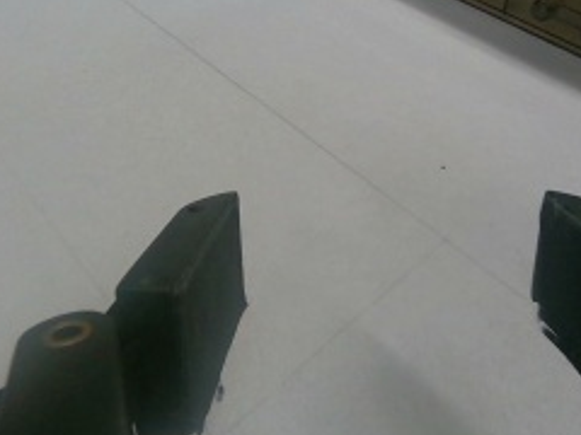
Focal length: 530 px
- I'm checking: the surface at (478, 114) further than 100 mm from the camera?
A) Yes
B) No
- A) Yes
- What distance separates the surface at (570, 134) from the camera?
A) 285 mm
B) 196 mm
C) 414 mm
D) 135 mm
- B) 196 mm
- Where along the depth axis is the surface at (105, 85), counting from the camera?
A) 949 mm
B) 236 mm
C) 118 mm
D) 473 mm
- B) 236 mm
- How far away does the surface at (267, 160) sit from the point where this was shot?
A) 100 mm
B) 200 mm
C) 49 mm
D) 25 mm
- B) 200 mm
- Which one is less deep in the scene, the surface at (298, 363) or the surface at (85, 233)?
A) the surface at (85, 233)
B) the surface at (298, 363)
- B) the surface at (298, 363)
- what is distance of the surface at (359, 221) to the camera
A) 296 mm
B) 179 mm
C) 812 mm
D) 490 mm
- B) 179 mm
